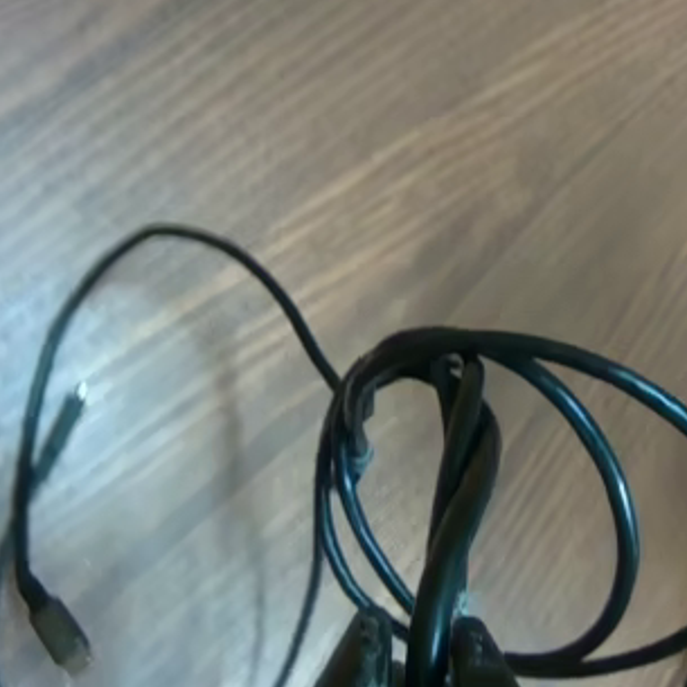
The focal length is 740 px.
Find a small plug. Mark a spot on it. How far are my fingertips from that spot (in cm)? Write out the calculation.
Where the fingertips would meet: at (427, 650), depth: about 9.5 cm
Small plug: at (55, 625), depth: about 28.1 cm
Ahead = object depth - fingertip depth = 28.1 - 9.5 = 18.6 cm
Right of the fingertips: about -14.6 cm
Down from the fingertips: about 5.7 cm
Distance = sqrt(ahead^2 + right^2 + down^2) = sqrt(18.6^2 + (-14.6)^2 + 5.7^2) = 24.3 cm
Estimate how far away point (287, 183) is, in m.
0.356
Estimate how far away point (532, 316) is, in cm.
42.9
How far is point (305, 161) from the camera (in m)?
0.363
